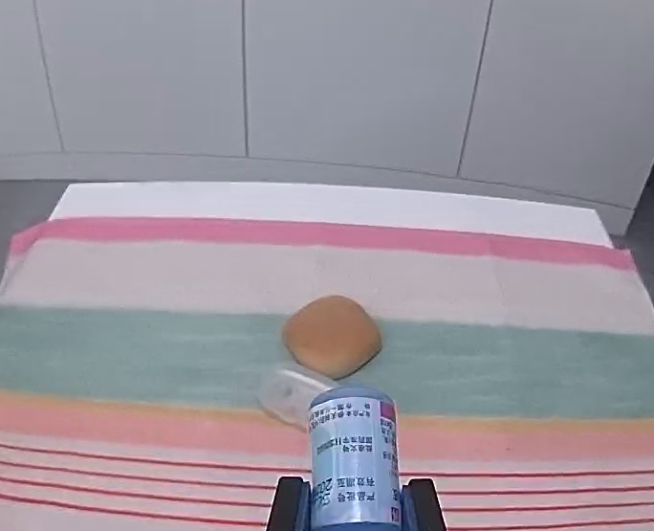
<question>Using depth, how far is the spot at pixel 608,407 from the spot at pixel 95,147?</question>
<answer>1268 millimeters</answer>
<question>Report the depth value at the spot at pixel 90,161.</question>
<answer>1344 millimeters</answer>
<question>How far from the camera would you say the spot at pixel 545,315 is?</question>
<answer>445 millimeters</answer>
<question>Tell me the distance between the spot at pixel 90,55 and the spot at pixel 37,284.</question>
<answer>899 millimeters</answer>
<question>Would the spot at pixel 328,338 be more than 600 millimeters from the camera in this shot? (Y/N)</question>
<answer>N</answer>
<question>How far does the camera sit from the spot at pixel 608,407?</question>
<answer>379 millimeters</answer>
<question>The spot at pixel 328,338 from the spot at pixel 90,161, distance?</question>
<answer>1153 millimeters</answer>
